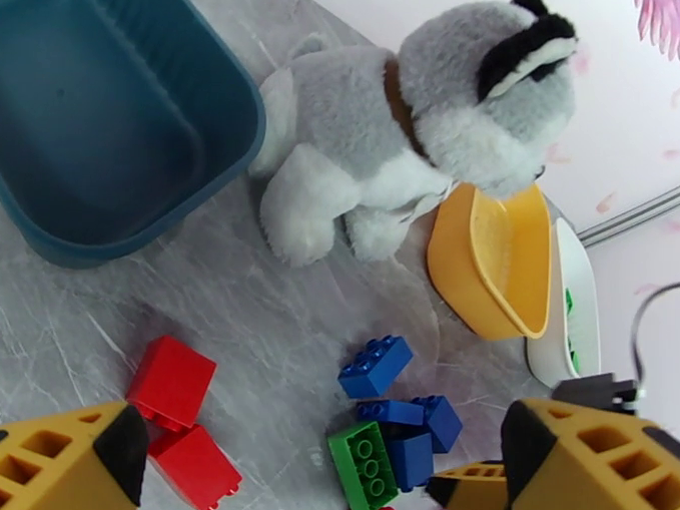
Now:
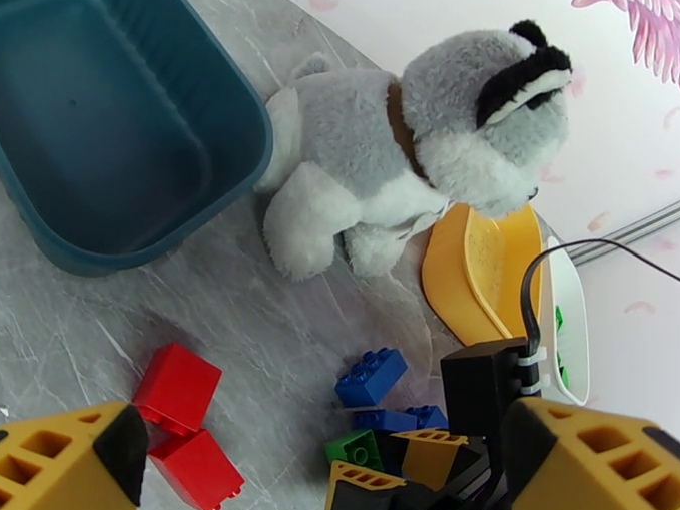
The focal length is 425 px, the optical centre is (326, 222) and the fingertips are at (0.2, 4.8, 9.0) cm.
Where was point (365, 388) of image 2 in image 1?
[368, 378]
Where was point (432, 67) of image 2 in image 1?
[429, 40]
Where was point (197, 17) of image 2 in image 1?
[186, 0]
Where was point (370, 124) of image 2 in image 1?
[366, 102]
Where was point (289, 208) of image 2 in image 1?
[286, 192]
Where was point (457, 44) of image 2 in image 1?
[455, 16]
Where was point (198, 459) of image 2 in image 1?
[192, 456]
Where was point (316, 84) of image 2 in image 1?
[311, 63]
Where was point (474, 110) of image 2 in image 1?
[475, 83]
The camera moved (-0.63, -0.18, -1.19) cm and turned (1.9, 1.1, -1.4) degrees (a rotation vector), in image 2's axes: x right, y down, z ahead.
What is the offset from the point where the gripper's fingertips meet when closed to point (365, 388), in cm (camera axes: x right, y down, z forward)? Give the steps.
Match in image 1: (368, 378)
Lens distortion: small
Corrected for the turn = (368, 378) rotated by (-1.9, -1.1, 1.4) degrees = (356, 395)
Shift in x = 356 - 365 = -9 px, too small to triangulate
Depth by eye ≈ 27.3 cm
Right of the camera ≈ 2.6 cm
Down from the camera ≈ 11.3 cm
Offset = (right, down, depth) - fingertips = (2.6, 11.3, 27.3) - (0.2, 4.8, 9.0) = (2.4, 6.5, 18.3) cm
Is that point where the fingertips would close? no
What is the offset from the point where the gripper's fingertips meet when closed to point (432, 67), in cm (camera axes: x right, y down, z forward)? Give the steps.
Match in image 1: (429, 40)
Lens distortion: small
Corrected for the turn = (429, 40) rotated by (-1.9, -1.1, 1.4) degrees = (423, 60)
Shift in x = 423 - 432 = -9 px, too small to triangulate
Depth by eye ≈ 22.0 cm
Right of the camera ≈ 5.9 cm
Down from the camera ≈ -8.7 cm
Offset = (right, down, depth) - fingertips = (5.9, -8.7, 22.0) - (0.2, 4.8, 9.0) = (5.7, -13.5, 13.0) cm
Is that point where the fingertips would close? no
